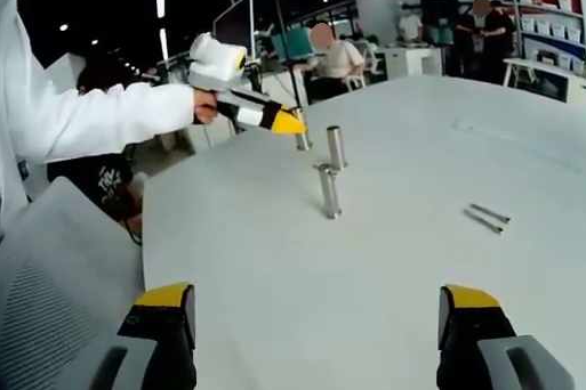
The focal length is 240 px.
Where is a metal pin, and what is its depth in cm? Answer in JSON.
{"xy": [339, 162], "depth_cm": 35.1}
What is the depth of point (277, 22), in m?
1.71
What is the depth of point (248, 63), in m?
0.67
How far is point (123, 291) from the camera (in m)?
0.22
